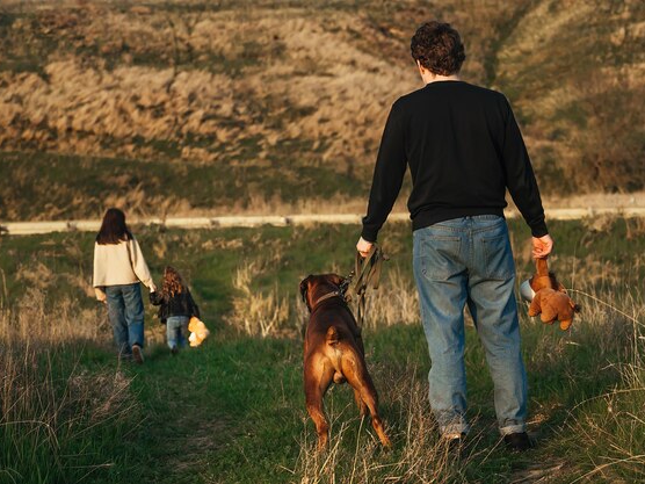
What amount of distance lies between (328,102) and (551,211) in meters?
21.8

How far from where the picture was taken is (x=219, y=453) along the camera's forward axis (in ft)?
22.8

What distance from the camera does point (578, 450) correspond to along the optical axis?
6.12 meters

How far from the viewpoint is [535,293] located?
6631 mm

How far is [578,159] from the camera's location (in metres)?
37.3

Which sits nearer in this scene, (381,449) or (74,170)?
(381,449)

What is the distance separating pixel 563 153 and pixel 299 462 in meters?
33.6

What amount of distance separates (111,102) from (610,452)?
133 ft

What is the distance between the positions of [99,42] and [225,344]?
1592 inches

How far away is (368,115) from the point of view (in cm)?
4453

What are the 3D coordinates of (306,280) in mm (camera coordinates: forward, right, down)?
(7327, -111, 271)

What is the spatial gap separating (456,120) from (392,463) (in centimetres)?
204

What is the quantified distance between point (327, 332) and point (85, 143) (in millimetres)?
37097

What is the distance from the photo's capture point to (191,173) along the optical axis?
39.0m

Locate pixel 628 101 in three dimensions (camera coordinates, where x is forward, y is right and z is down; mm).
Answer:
(41466, 12190, -5598)

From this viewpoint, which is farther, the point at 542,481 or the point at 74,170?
the point at 74,170

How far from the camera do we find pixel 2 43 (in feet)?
157

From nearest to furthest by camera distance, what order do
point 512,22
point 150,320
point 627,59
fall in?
point 150,320, point 627,59, point 512,22

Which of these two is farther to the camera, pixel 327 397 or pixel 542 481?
pixel 327 397

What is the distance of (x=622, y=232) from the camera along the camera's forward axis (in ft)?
74.1

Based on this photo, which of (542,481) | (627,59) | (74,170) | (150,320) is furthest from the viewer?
(627,59)

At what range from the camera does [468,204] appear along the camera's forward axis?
6132 millimetres

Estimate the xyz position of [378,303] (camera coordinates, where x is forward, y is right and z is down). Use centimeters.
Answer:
(1516, 82, 90)
